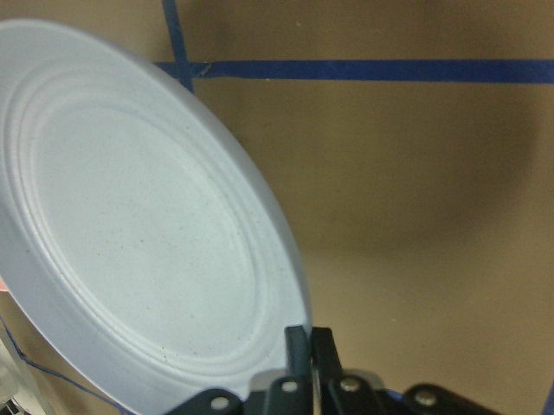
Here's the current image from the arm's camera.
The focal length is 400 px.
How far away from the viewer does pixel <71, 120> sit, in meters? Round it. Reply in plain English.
Roughly 0.21m.
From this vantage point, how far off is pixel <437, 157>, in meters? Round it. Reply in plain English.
About 0.20m.
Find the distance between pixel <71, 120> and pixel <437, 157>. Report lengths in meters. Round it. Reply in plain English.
Straight line: 0.19m.
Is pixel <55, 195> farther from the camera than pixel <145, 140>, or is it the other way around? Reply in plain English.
Pixel <55, 195> is farther.
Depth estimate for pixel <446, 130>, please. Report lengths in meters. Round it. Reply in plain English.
Approximately 0.19m.
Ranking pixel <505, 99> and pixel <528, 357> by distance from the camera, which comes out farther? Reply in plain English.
Pixel <528, 357> is the more distant one.
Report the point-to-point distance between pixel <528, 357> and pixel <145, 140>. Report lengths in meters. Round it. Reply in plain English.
Just about 0.24m.
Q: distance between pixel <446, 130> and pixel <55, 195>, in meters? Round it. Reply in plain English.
Around 0.22m, point to point.
